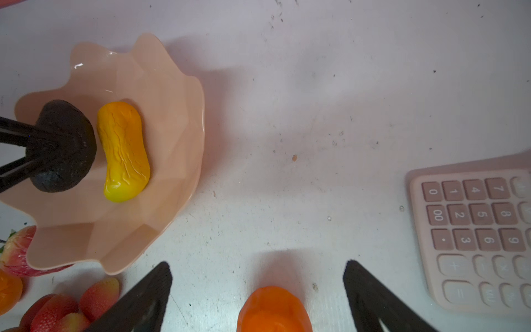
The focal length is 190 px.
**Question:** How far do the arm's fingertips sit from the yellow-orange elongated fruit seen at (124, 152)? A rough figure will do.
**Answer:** approximately 205 millimeters

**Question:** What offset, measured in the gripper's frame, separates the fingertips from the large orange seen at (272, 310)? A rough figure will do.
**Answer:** right by 16 millimeters, then down by 87 millimeters, then forward by 27 millimeters

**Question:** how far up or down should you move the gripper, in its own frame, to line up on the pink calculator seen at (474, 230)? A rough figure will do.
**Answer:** down by 44 millimeters

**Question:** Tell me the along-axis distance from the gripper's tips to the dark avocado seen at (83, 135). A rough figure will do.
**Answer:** approximately 144 millimeters

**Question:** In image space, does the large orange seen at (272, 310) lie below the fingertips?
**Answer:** yes

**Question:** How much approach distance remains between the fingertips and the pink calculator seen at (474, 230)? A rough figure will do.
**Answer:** approximately 68 millimeters

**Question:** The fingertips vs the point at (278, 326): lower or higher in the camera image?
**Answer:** higher

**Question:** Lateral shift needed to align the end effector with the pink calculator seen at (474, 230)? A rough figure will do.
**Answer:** right by 210 millimeters

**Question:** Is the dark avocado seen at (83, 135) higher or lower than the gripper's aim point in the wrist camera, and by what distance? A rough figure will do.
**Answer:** up by 20 millimeters

